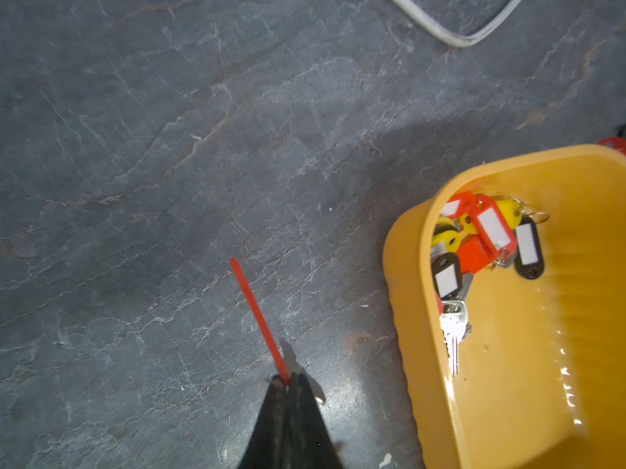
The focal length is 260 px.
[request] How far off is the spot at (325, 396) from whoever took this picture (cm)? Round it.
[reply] about 19 centimetres
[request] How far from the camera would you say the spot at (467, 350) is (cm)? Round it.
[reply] about 21 centimetres
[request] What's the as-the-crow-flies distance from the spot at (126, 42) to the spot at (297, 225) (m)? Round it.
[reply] about 0.17 metres
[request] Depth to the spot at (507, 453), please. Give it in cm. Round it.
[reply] about 22 centimetres
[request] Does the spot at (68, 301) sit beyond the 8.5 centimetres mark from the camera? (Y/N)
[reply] Y
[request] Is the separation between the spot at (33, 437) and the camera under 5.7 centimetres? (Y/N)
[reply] N
